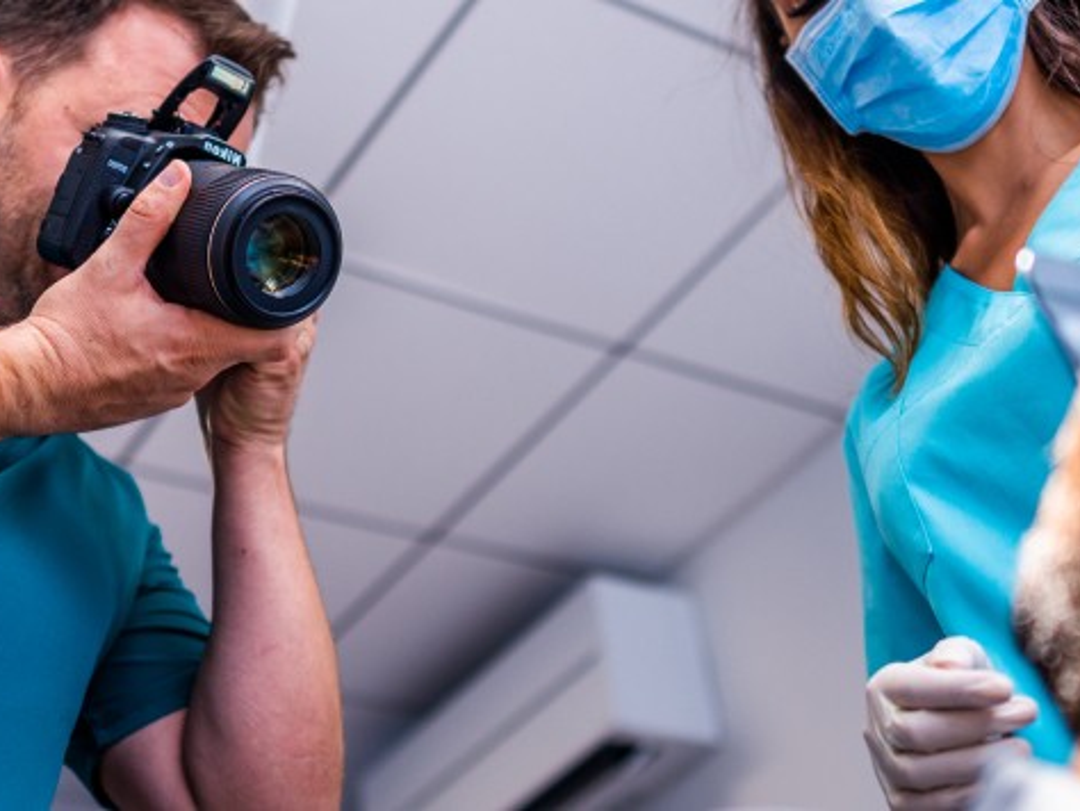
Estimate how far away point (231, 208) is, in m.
1.198
